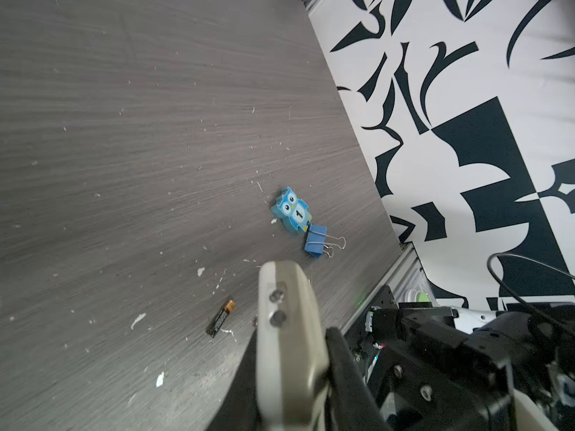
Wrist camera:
Looking at this photo, what's the depth of the battery near (x=220, y=318) in cm? About 29.9 centimeters.
What's the additional depth of the point at (x=436, y=163) compared with the blue owl near (x=291, y=210) in cm? About 19.3 centimeters.
what depth is the point at (x=96, y=142) at
(in cm) About 26.5 centimeters.
